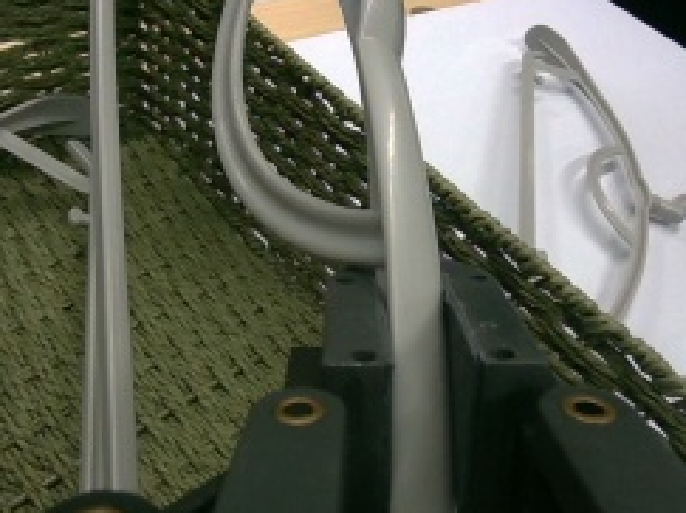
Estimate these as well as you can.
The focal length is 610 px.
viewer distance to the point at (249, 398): 275 mm.
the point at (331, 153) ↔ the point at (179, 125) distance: 129 mm.
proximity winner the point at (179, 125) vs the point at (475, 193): The point at (179, 125).
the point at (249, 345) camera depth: 294 mm.
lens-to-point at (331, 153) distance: 261 mm.
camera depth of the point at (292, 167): 284 mm.
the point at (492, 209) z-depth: 421 mm.
